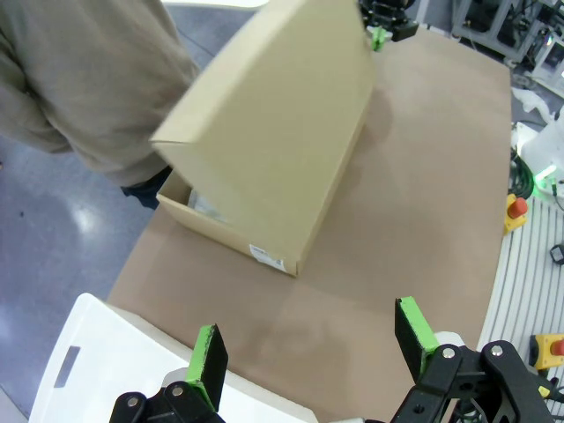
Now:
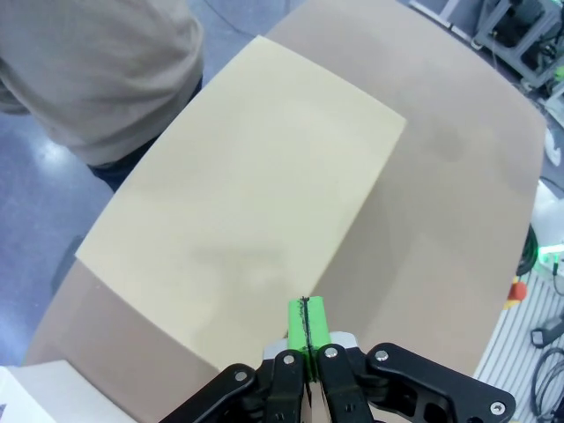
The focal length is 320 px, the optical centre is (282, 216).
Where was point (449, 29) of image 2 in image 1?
[427, 29]
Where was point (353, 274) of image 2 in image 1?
[367, 202]
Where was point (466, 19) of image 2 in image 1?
[442, 17]
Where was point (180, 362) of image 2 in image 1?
[240, 293]
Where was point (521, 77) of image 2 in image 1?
[503, 56]
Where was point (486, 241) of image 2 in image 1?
[473, 165]
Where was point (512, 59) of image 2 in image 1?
[490, 41]
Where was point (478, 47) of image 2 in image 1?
[457, 39]
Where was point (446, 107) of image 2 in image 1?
[415, 76]
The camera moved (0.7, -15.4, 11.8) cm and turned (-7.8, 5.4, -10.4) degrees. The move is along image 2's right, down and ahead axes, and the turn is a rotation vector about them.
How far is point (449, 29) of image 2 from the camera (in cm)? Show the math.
Match in image 1: (427, 29)
Lens distortion: too large to triangulate
Depth ≈ 175.1 cm
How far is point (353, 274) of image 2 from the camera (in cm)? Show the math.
Match in image 1: (367, 202)
Lens distortion: small
Corrected for the turn = (367, 202) rotated by (7.8, -5.4, 10.4) degrees = (341, 172)
Parallax in y = 172 - 274 = -102 px
Pixels from centre = 172 - 216 = -44 px
Depth = (focal length * move down - pixels from centre * move ahead) / parallax = (320 * (-15.4) - (-44) * 11.8) / (-102) = (-4928 - (-519.2)) / (-102) = -4408.8 / (-102) = 43.2 cm
